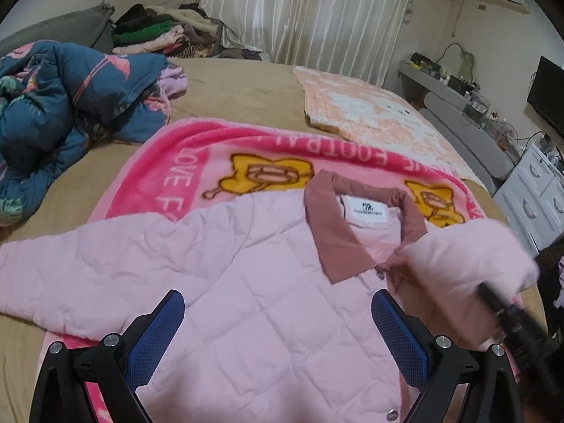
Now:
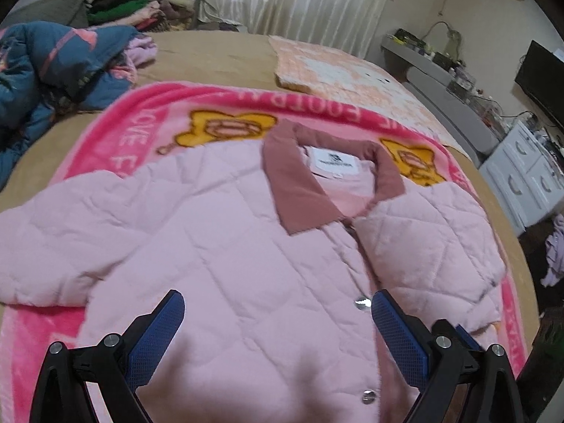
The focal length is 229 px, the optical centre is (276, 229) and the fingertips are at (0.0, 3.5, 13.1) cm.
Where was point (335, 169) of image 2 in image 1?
[367, 218]
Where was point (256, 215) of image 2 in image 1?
[303, 265]
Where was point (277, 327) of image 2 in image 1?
[322, 361]
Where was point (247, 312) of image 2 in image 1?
[299, 350]
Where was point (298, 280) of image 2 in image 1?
[339, 322]
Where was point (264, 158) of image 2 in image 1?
[307, 211]
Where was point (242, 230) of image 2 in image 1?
[292, 279]
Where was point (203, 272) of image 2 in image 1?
[262, 317]
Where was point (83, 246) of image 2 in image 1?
[145, 290]
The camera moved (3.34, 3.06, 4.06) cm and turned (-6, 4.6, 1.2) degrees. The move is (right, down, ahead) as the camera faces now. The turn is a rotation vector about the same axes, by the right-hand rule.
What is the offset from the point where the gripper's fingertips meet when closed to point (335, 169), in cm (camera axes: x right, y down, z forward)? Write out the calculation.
In image 1: (367, 218)
Lens distortion: too large to triangulate
Depth by eye ≈ 33.5 cm
Right of the camera ≈ 9.1 cm
Down from the camera ≈ -9.3 cm
From the fingertips = (right, down, depth) − fingertips = (9.1, -9.3, 33.5) − (0.0, 3.5, 13.1) = (9.1, -12.8, 20.4) cm
Between the fingers? no
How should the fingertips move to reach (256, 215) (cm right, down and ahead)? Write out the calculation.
In image 1: (303, 265)
Lens distortion: small
Corrected for the turn = (303, 265) rotated by (6, -4.6, -1.2) degrees = (285, 240)
Shift in x = 285 − 256 = 29 px
Pixels from centre = 285 − 276 = 9 px
Depth = (focal length × move right − pixels from centre × move ahead) ÷ shift = (229 × 3.34 − 9 × 4.06) ÷ 29 = (764.86 − 36.54) ÷ 29 = 728.32 ÷ 29 = 25.1 cm
Right of the camera = (x − centre x) × depth ÷ focal length = (256 − 276) × 25.1 ÷ 229 = -2.2 cm
Down from the camera = (y − centre y) × depth ÷ focal length = (215 − 229) × 25.1 ÷ 229 = -1.5 cm
From the fingertips = (right, down, depth) − fingertips = (-2.2, -1.5, 25.1) − (0.0, 3.5, 13.1) = (-2.2, -5.0, 12.0) cm
Between the fingers? no
